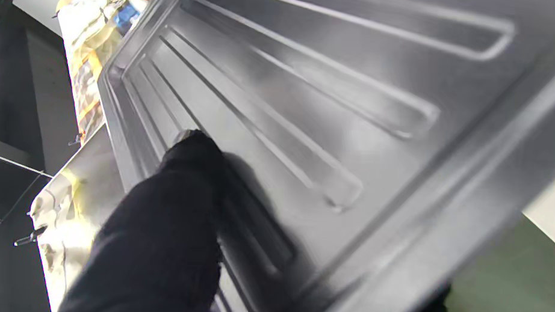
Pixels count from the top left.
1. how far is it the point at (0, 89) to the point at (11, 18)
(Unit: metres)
1.15
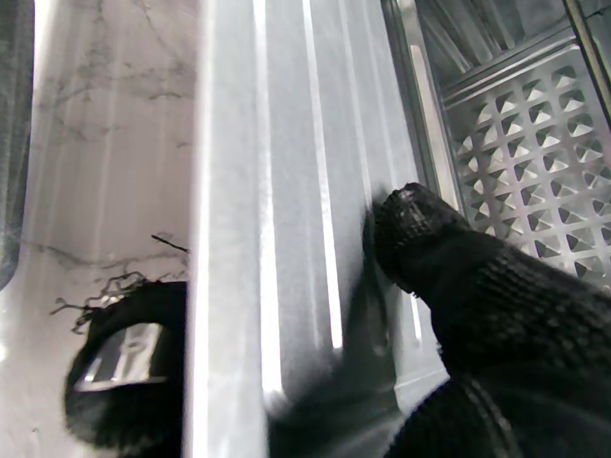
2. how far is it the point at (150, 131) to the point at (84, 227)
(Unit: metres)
0.05
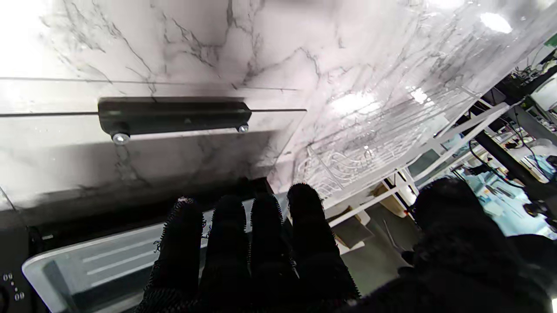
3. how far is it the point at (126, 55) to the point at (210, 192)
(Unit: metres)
0.24
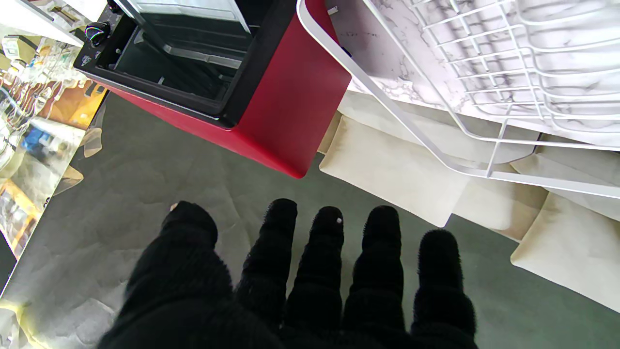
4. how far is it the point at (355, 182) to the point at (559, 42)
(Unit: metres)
0.42
